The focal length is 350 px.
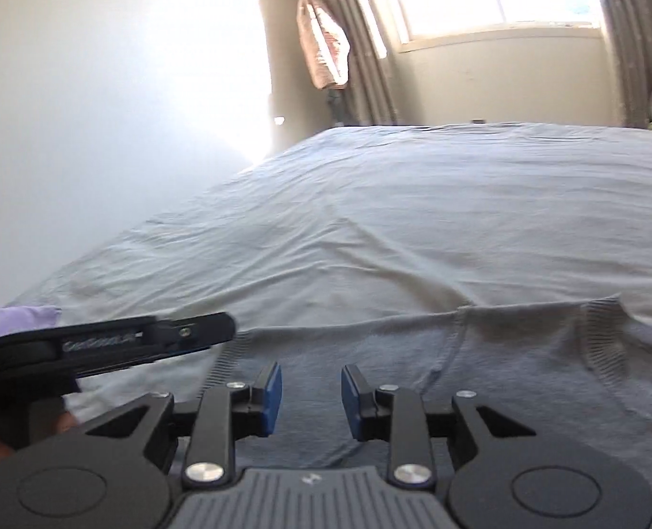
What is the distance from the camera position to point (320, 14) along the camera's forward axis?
1.811 metres

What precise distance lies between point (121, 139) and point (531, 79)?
218.7 cm

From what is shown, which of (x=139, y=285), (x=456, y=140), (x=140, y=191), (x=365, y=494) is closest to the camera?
(x=365, y=494)

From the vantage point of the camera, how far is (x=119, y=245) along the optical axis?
70.5cm

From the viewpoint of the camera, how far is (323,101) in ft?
7.375

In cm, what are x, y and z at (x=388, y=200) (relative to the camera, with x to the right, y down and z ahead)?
(9.7, -10.1, 54.3)

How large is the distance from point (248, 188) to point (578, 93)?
1.950 m

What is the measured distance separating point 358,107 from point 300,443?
231.4 cm

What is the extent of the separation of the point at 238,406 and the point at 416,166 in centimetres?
69.0

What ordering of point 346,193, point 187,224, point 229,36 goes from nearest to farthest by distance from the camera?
point 346,193, point 187,224, point 229,36

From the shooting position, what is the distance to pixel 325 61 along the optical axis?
1.884m

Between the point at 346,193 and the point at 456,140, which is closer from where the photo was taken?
the point at 346,193

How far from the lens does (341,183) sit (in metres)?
0.708

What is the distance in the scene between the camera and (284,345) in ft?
0.890

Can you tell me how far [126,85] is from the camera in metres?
1.222

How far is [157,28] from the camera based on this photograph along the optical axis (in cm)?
126.7

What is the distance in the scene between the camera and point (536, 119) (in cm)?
172.3

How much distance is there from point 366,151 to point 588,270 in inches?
31.82

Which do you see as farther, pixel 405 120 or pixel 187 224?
pixel 405 120

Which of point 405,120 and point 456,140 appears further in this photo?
point 405,120

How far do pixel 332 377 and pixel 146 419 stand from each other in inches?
6.72

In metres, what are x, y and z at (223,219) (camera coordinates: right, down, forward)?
(-0.209, -0.095, 0.704)

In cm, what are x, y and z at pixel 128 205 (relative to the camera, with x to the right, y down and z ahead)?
(-83.4, -26.3, 133.0)
